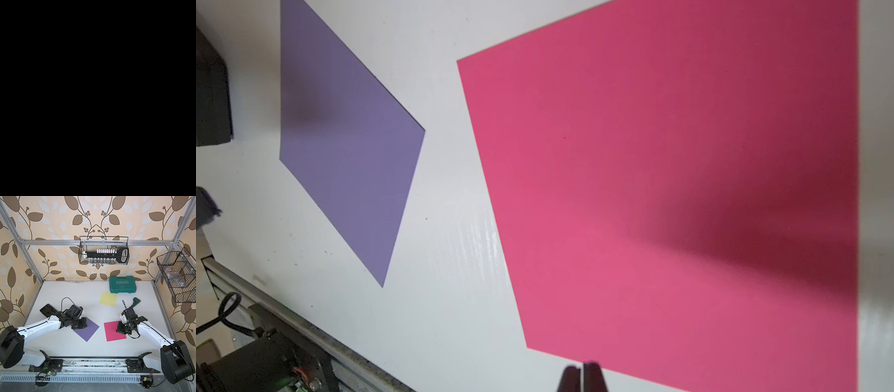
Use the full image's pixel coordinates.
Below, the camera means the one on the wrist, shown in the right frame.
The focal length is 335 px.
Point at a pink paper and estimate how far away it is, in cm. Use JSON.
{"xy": [689, 192], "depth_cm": 11.8}
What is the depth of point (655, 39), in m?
0.109
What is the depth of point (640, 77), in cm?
11.5
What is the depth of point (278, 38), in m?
0.227
